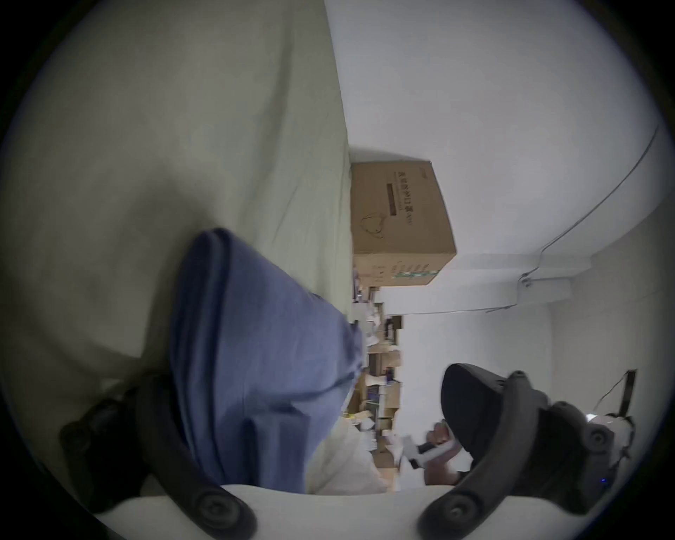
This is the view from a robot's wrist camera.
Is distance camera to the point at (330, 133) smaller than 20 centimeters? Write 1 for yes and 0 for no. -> 0
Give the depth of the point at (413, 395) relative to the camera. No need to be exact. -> around 274 centimeters
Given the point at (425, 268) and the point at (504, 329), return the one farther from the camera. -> the point at (504, 329)
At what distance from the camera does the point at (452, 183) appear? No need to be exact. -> around 113 centimeters
